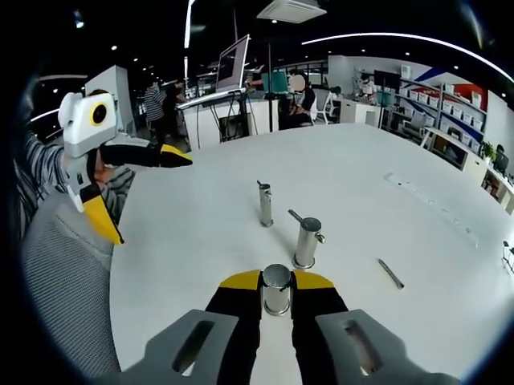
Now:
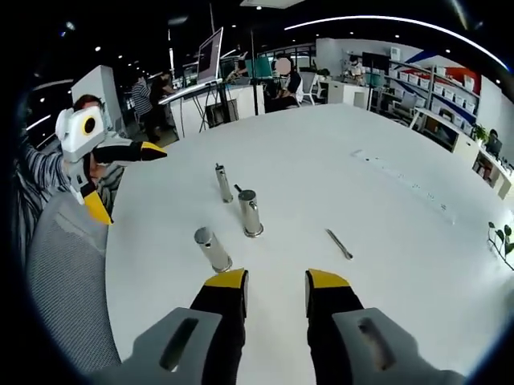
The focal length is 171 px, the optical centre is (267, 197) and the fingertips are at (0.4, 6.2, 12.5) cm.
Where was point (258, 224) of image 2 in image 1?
[311, 256]
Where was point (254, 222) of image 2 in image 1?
[308, 255]
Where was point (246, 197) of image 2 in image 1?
[311, 227]
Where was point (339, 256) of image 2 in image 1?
[390, 286]
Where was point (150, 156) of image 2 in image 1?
[170, 162]
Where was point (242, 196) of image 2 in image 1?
[305, 226]
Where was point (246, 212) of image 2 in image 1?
[305, 244]
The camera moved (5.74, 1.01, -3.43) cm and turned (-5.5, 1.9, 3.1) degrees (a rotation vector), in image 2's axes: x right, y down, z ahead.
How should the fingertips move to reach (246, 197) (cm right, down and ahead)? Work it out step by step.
Match in image 1: (311, 227)
Lens distortion: small
With the camera's turn undone = (311, 227) rotated by (5.5, -1.9, -3.1) degrees = (306, 208)
Shift in x = 306 - 246 = 60 px
Pixels from centre = 306 - 267 = 39 px
Depth = (focal length * move right - pixels from centre * move ahead) / shift = (171 * 5.74 - 39 * (-3.43)) / 60 = (981.54 - (-133.77)) / 60 = 1115.31 / 60 = 18.6 cm
Right of the camera = (x - centre x) * depth / focal length = (246 - 267) * 18.6 / 171 = -2.3 cm
Down from the camera = (y - centre y) * depth / focal length = (197 - 197) * 18.6 / 171 = 0.0 cm
From the fingertips = (right, down, depth) - fingertips = (-2.3, 0.0, 18.6) - (0.4, 6.2, 12.5) = (-2.7, -6.2, 6.1) cm
Between the fingers? no
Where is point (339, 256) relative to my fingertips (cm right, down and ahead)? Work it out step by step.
Match in image 1: (390, 286)
Lens distortion: too large to triangulate
Depth: about 18.9 cm
Right of the camera: about 8.9 cm
Down from the camera: about 7.4 cm
From the fingertips = (right, down, depth) - fingertips = (8.9, 7.4, 18.9) - (0.4, 6.2, 12.5) = (8.5, 1.2, 6.4) cm
Between the fingers? no
